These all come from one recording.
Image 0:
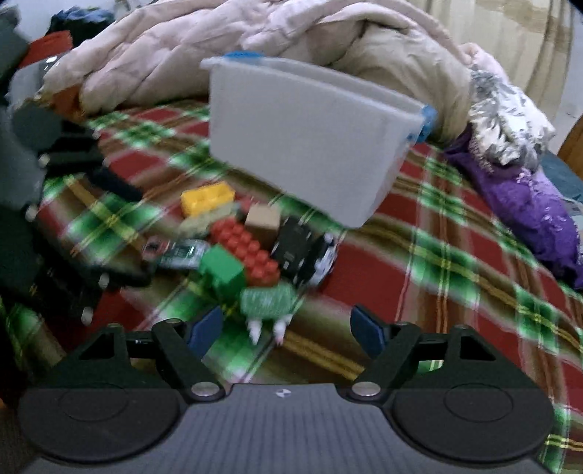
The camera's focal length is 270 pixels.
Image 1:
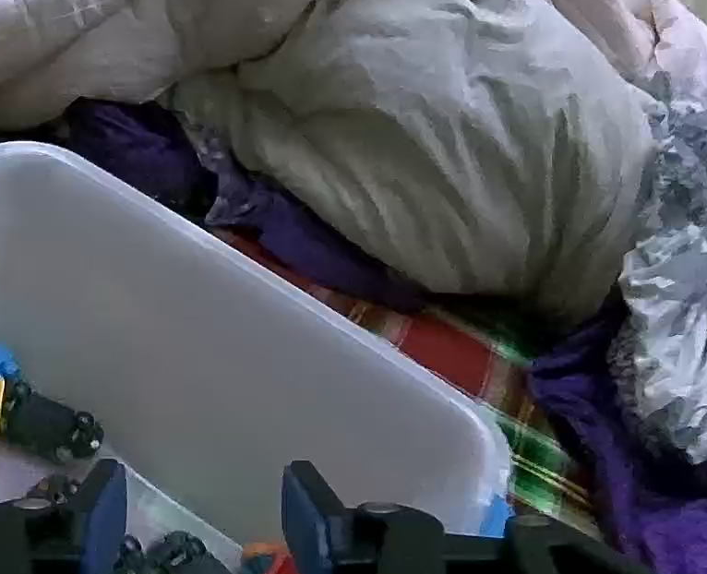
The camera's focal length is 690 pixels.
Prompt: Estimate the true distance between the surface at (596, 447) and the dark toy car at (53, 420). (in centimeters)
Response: The distance separating the surface at (596, 447) and the dark toy car at (53, 420) is roughly 39.1 centimetres.

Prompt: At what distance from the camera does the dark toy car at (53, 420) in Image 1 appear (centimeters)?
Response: The camera is separated from the dark toy car at (53, 420) in Image 1 by 32.0 centimetres.

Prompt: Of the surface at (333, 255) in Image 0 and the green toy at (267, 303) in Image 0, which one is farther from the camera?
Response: In terms of distance to the camera, between the green toy at (267, 303) in Image 0 and the surface at (333, 255) in Image 0 the larger belongs to the surface at (333, 255) in Image 0.

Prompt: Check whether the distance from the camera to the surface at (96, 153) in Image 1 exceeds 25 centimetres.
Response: Yes.

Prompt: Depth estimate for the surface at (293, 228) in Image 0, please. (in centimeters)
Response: From where the picture was taken, the surface at (293, 228) in Image 0 is about 24.6 centimetres away.

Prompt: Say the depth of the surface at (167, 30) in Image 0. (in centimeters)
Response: Measured from the camera, the surface at (167, 30) in Image 0 is 46.6 centimetres away.

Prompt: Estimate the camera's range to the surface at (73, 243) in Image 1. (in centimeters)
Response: The surface at (73, 243) in Image 1 has a depth from the camera of 31.1 centimetres.

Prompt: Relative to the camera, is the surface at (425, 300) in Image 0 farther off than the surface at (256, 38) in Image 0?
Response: No.

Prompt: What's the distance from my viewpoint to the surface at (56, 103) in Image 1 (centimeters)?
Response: The surface at (56, 103) in Image 1 sits 50.5 centimetres from the camera.

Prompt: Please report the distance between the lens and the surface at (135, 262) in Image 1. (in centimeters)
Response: The z-distance from the camera to the surface at (135, 262) in Image 1 is 30.6 centimetres.

